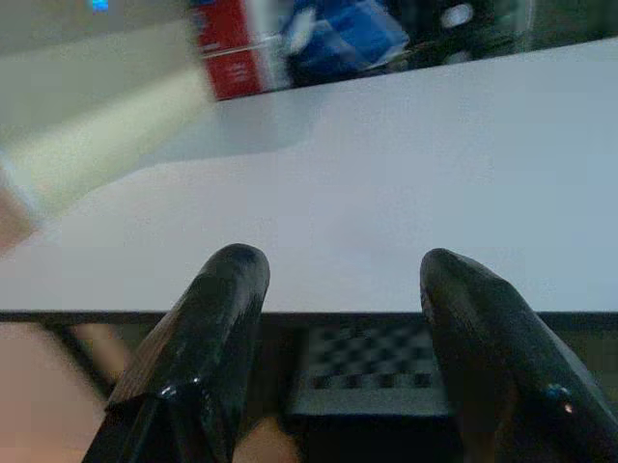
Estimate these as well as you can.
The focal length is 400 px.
**Question:** Compute the depth of pixel 240,115 in camera coordinates.
**Answer:** around 77.3 cm

**Question:** Taking pixel 238,188 as the reference, how far behind it is pixel 350,69 in depth?
**Answer:** around 44.6 cm

**Question:** What is the distance between pixel 238,188 and pixel 435,32, measured point to point?
**Answer:** around 82.3 cm

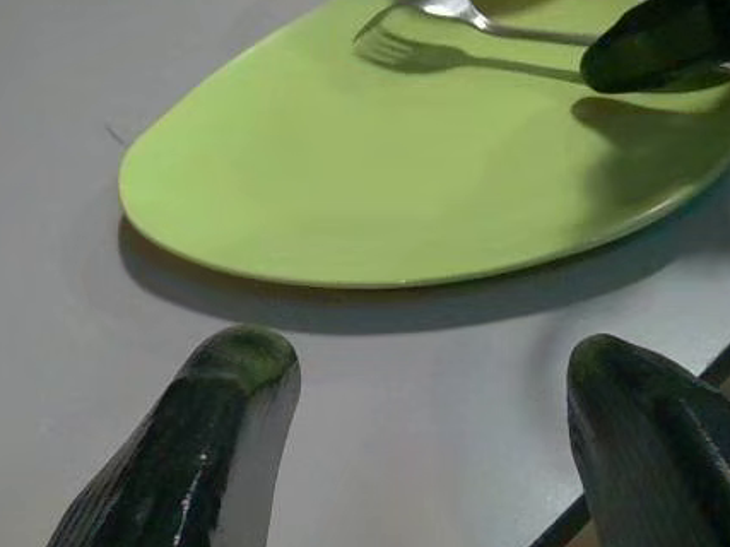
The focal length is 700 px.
**Question:** Compute the depth of pixel 691,219 in camera coordinates.
**Answer:** around 20.6 cm

**Question:** Taking pixel 323,211 as the reference, how far behind it is pixel 67,207 in depth?
**Answer:** around 4.2 cm

**Question:** What is the distance between pixel 323,211 and pixel 366,29, measured point to point?
**Answer:** around 13.3 cm

